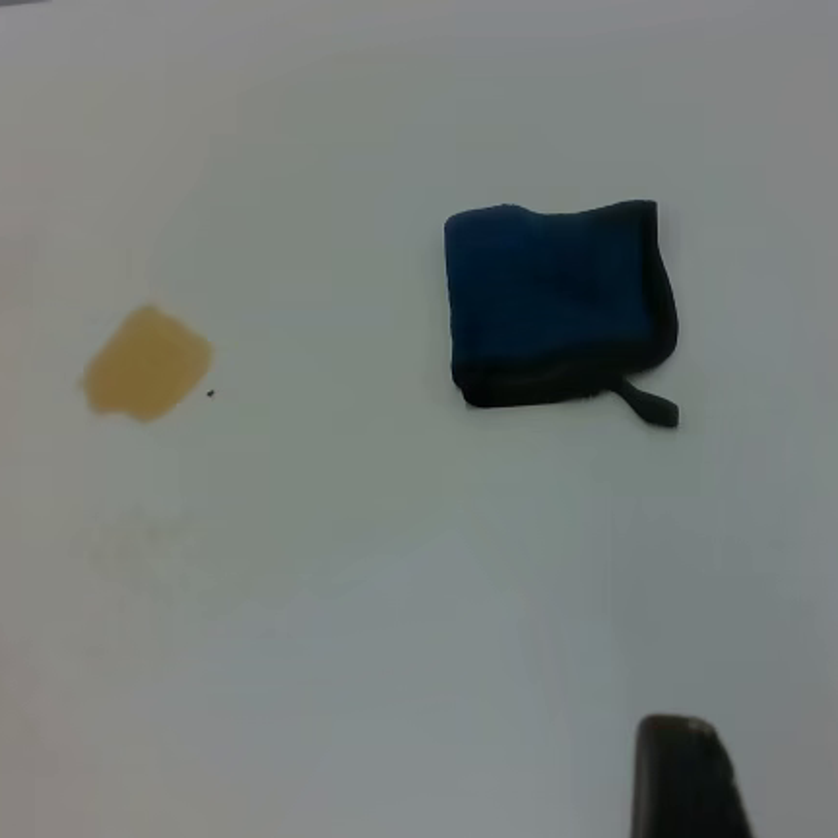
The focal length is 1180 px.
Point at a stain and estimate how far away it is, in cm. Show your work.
Location: (156, 359)
Edges: (111, 412), (184, 324)
Span in pixels = √((184 − 111)² + (412 − 324)²) = 114 px
Actual span ≈ 6.1 cm
Distance = focal length × actual span ÷ span in pixels = 1180 × 6.1 ÷ 114 = 63.1 cm
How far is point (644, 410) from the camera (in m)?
0.554
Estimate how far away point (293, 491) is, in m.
0.555
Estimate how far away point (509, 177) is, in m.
0.644
